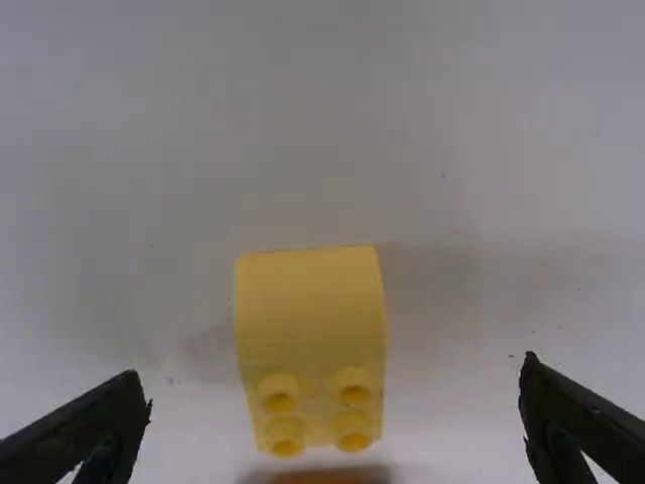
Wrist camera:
Q: What translation of the gripper, in its own frame, lands the fingertips on the studded yellow block at x=311, y=338?
A: Left 4 mm, up 21 mm, back 7 mm.
